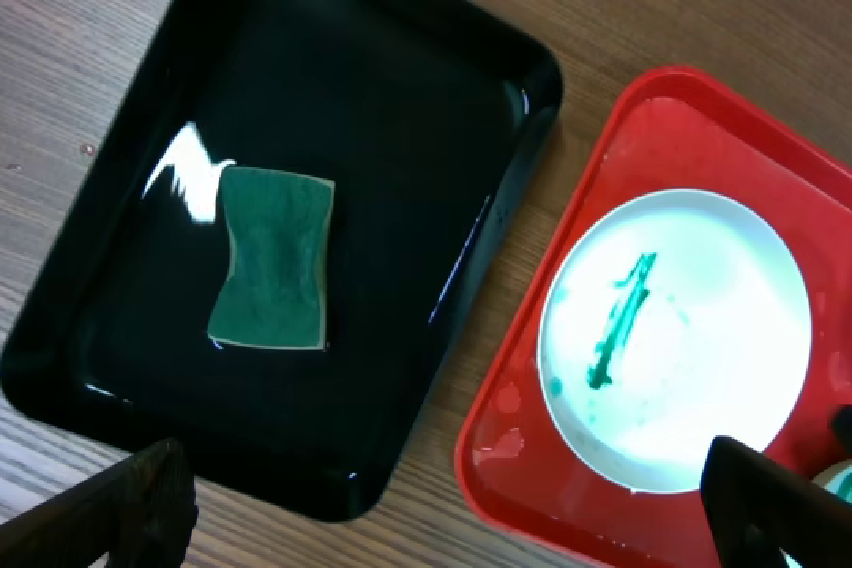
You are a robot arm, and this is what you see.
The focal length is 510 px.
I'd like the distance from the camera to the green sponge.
256 mm
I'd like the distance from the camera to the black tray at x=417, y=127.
292 mm
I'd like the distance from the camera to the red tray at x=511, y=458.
315 mm
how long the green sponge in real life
87 mm
